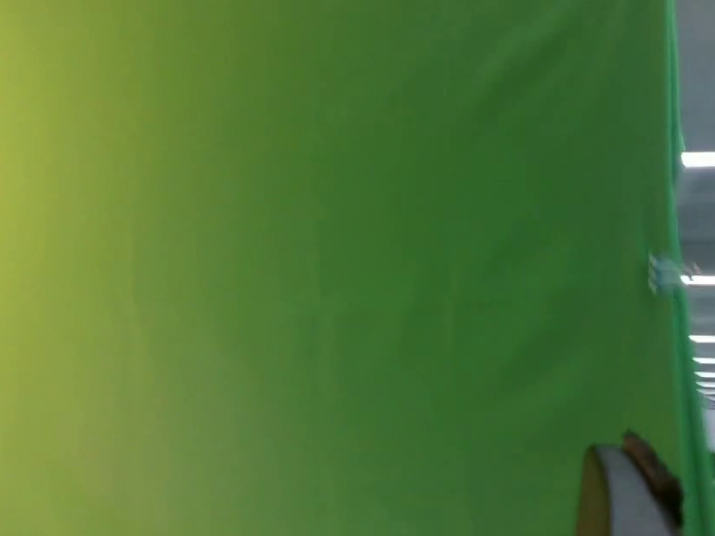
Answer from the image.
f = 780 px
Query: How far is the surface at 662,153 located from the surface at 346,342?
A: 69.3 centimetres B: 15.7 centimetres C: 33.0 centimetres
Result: C
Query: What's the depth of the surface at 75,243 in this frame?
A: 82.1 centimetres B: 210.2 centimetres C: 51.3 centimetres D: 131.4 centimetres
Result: A
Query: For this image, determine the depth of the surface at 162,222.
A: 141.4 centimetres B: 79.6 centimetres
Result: B
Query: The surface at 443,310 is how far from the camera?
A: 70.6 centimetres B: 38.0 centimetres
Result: A
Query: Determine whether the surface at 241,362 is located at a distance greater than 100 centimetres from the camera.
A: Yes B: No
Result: B
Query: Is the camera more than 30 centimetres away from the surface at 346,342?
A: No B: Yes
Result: B
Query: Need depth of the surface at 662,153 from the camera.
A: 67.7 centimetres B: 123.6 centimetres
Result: A
